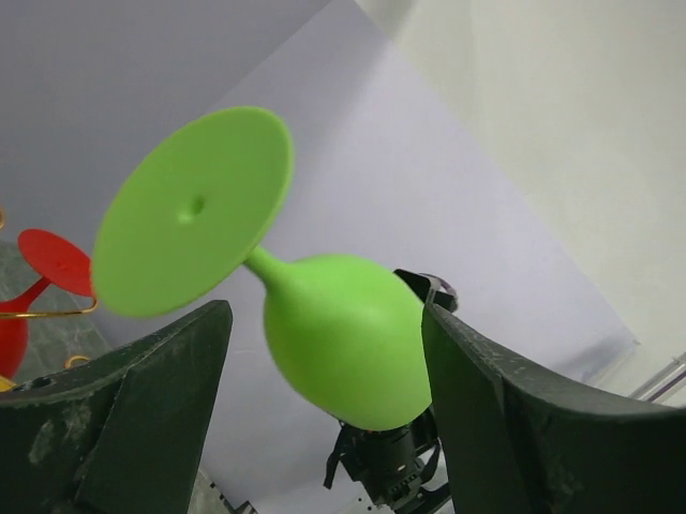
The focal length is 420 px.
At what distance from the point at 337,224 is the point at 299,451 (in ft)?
1.57

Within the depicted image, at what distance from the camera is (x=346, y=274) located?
18.7 centimetres

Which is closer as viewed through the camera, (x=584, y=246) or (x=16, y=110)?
(x=16, y=110)

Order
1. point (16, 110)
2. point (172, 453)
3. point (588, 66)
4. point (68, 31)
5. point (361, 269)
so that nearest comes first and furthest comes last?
1. point (172, 453)
2. point (361, 269)
3. point (68, 31)
4. point (16, 110)
5. point (588, 66)

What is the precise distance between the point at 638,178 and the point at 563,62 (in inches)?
11.77

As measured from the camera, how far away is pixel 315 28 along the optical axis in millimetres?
906

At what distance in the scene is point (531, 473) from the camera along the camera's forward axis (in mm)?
71

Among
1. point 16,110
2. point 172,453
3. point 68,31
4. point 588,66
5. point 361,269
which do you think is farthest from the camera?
point 588,66

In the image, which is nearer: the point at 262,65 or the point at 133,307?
the point at 133,307

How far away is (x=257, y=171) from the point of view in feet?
0.37

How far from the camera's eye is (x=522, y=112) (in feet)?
2.99

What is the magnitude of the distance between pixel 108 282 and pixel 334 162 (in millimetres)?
809

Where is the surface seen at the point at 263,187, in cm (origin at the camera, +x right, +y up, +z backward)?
(-2.0, 1.9, -10.9)

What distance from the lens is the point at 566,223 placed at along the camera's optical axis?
2.983 ft

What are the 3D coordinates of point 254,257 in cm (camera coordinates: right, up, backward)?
(-3.0, 0.1, -14.4)

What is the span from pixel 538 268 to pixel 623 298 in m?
0.20

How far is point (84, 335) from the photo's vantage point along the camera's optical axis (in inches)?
32.67

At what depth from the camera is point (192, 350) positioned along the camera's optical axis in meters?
0.11

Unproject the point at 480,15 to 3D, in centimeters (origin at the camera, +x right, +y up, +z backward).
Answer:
(30.6, 53.9, -91.5)

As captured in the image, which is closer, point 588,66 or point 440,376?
point 440,376

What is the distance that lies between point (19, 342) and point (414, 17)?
3.109 ft

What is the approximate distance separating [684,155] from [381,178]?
0.65m

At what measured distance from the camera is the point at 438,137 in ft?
2.95
